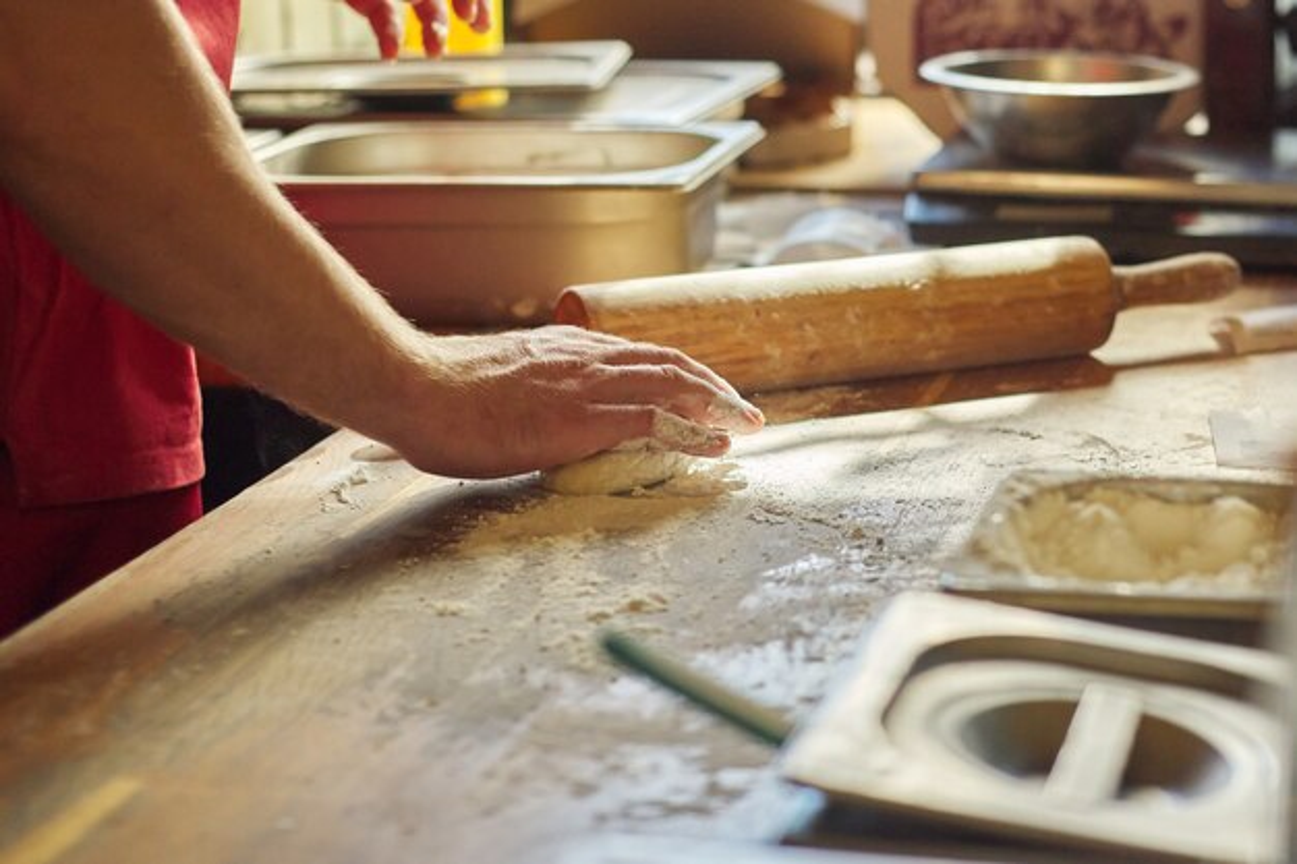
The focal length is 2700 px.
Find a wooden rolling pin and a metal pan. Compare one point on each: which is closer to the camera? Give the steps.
Wooden rolling pin: pixel (898, 311), depth ≈ 158.7 cm
Metal pan: pixel (440, 73), depth ≈ 206.1 cm
Depths: 158.7 < 206.1
Closer: wooden rolling pin
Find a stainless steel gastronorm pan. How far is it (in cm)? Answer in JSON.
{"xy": [506, 208], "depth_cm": 168.5}
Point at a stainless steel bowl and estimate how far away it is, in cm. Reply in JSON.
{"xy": [1057, 102], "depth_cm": 186.4}
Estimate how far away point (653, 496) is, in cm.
141.9
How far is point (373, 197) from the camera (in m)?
1.698
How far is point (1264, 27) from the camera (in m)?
2.123
